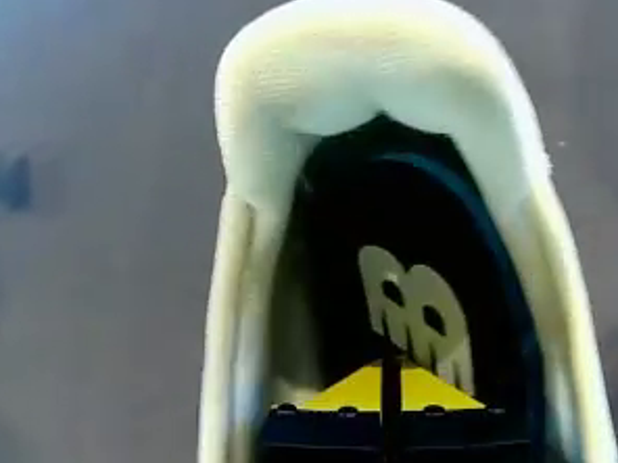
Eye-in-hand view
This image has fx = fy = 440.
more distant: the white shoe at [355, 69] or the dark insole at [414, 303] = the dark insole
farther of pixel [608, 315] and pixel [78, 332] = pixel [78, 332]
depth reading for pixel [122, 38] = 224 millimetres
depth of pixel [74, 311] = 190 millimetres
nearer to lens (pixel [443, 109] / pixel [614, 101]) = pixel [443, 109]
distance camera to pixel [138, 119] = 205 millimetres
